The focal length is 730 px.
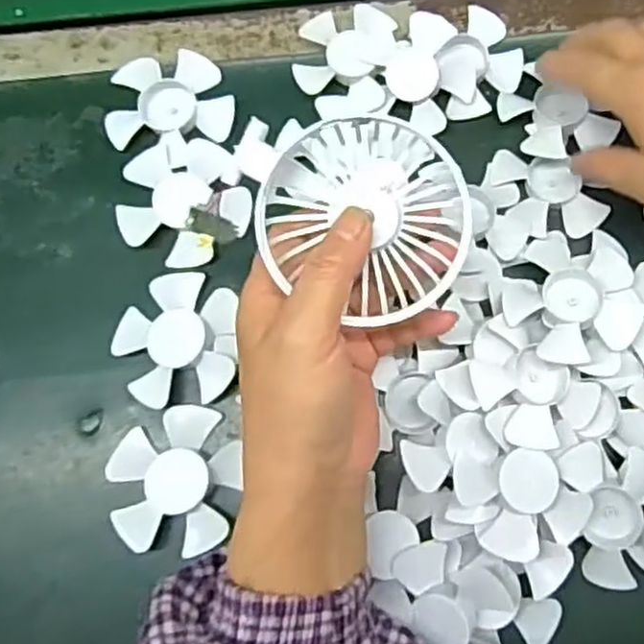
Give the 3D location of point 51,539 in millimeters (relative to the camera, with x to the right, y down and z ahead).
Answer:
(-132, 107, 430)

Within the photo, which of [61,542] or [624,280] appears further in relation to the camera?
[61,542]

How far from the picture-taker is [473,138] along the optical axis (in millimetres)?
426

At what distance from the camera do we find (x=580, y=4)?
1.440 ft

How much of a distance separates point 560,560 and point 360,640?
0.107 m

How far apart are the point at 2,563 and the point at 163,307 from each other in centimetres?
14.9

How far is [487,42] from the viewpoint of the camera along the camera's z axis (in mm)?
435

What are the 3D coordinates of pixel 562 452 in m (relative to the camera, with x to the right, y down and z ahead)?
(0.127, 0.066, 0.376)

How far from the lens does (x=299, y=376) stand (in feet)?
0.988

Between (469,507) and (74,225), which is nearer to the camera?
(469,507)

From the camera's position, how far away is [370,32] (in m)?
0.438

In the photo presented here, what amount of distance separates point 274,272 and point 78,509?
0.190 meters

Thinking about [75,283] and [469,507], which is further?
[75,283]

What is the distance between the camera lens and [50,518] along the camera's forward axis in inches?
16.98

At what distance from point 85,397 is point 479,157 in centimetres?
25.8

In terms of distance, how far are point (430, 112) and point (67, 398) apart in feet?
0.844

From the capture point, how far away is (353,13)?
447 millimetres

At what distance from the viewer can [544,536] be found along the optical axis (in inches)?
14.96

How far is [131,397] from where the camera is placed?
1.424 feet

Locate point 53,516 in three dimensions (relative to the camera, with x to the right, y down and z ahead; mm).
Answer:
(-132, 96, 431)

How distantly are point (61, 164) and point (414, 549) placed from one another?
29.9 centimetres
